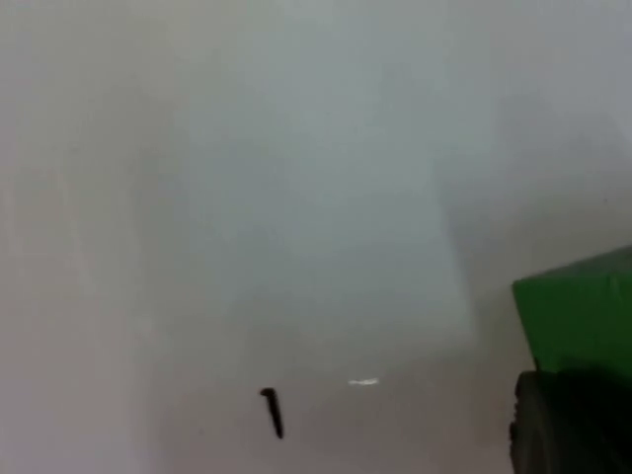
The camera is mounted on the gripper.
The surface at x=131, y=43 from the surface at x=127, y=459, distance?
approx. 8.5 cm
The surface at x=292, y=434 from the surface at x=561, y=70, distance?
approx. 11.0 cm
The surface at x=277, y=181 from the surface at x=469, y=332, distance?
approx. 5.6 cm
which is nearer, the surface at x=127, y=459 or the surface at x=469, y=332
the surface at x=127, y=459
